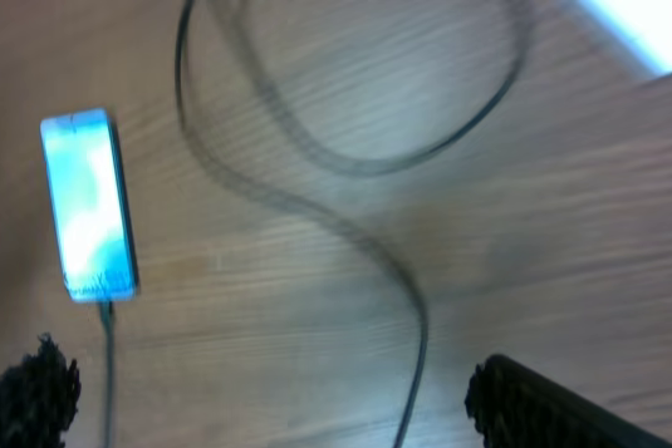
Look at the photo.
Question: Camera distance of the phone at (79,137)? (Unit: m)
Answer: ~0.356 m.

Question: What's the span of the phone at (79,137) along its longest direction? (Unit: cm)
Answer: ~17.4 cm.

